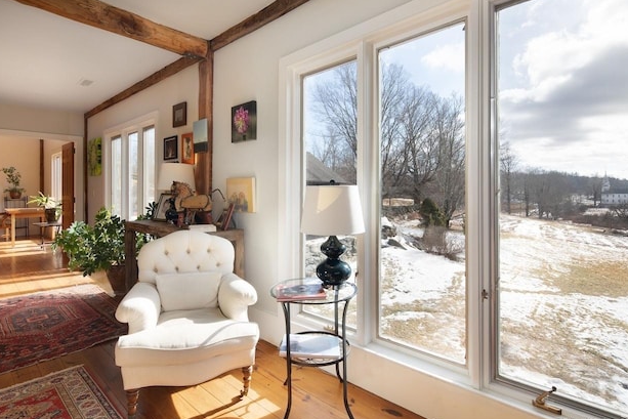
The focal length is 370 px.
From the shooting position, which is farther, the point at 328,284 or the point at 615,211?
the point at 328,284

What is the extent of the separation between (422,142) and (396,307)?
999 millimetres

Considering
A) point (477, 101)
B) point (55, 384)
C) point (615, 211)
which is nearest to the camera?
point (615, 211)

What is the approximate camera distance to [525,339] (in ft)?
5.68

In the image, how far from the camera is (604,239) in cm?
155

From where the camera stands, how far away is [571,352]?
1609mm

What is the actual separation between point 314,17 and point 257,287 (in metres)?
2.09

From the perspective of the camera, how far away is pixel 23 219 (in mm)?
8895

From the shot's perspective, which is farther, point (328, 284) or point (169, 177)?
point (169, 177)

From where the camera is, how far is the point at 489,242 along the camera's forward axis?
1795 millimetres

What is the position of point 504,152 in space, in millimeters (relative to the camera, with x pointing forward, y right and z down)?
(1781, 927, -279)

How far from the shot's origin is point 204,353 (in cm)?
185

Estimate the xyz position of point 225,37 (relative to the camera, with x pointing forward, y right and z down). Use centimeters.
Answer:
(327, -79, -154)

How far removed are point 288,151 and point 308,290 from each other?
1132 mm

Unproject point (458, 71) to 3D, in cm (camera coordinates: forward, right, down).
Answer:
(196, 77, -74)

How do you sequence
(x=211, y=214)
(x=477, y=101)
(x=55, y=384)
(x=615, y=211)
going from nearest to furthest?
(x=615, y=211), (x=477, y=101), (x=55, y=384), (x=211, y=214)

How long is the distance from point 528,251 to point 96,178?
6.47m

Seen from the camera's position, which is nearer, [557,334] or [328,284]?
[557,334]

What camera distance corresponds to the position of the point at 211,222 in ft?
10.2

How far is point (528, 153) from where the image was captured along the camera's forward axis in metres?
1.72

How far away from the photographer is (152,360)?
1.79m

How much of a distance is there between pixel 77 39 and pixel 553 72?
3.88 meters

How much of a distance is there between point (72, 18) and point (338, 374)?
310cm
